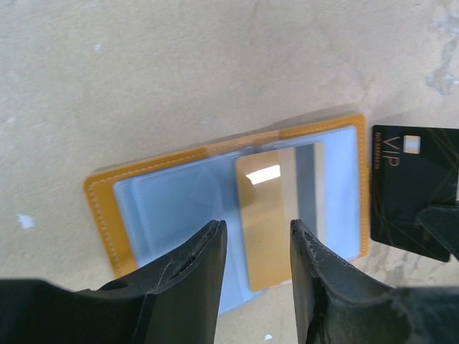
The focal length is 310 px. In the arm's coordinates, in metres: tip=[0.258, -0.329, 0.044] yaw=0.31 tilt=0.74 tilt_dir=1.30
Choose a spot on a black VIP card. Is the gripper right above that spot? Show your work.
Black VIP card: at (415, 152)
Where the gripper would land: (238, 210)
Gap right in the picture ≈ 0.104 m
Gap up in the picture ≈ 0.030 m
Picture right, in the arm's axes = (cos(yaw), sin(yaw)) = (cos(0.31), sin(0.31)) = (0.952, 0.305)
Picture up, in the arm's axes = (-sin(yaw), cos(yaw)) = (-0.305, 0.952)
Move = gap right * picture right + gap up * picture up = 0.104 * (0.952, 0.305) + 0.030 * (-0.305, 0.952) = (0.090, 0.060) m
Target = tip + move = (0.258, -0.329) + (0.090, 0.060) = (0.348, -0.269) m
Distance to move = sqrt(0.090^2 + 0.060^2) = 0.108 m
Lined up (within 0.02 m)? 0.108 >= 0.02, so no
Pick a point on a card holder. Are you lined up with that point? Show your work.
Card holder: at (160, 195)
Where the gripper would land: (238, 210)
Gap right in the picture ≈ -0.040 m
Gap up in the picture ≈ 0.013 m
Picture right, in the arm's axes = (cos(yaw), sin(yaw)) = (cos(0.31), sin(0.31)) = (0.952, 0.305)
Picture up, in the arm's axes = (-sin(yaw), cos(yaw)) = (-0.305, 0.952)
Move = gap right * picture right + gap up * picture up = -0.040 * (0.952, 0.305) + 0.013 * (-0.305, 0.952) = (-0.042, 0.000) m
Target = tip + move = (0.258, -0.329) + (-0.042, 0.000) = (0.216, -0.329) m
Distance to move = sqrt((-0.042)^2 + 0.000^2) = 0.042 m
Lined up (within 0.02 m)? 0.042 >= 0.02, so no
